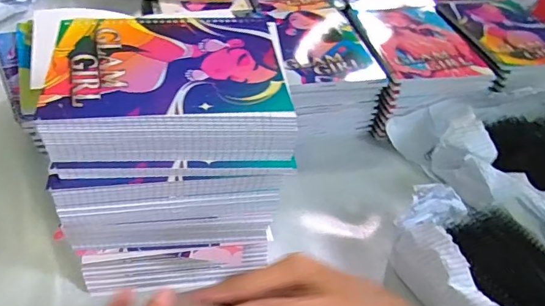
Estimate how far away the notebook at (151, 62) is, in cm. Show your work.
Edge pixels: (46, 78), (282, 70)
Physical span ≈ 20.4 cm
Apparent span = √((282 − 46)² + (78 − 70)²) = 236 px
Focal length ≈ 440 px
Depth = focal length × physical span ÷ apparent span = 440 × 20.4 ÷ 236 = 38.0 cm
